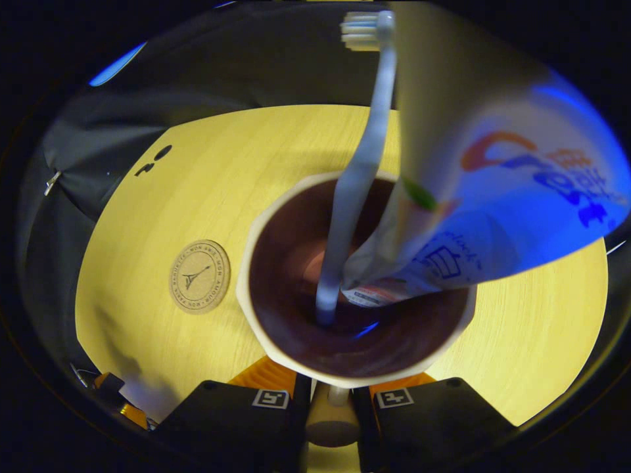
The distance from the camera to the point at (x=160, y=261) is 22.7 cm.
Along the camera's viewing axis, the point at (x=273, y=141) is 28.9 cm out.
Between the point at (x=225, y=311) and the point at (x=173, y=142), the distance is 47.6 cm.
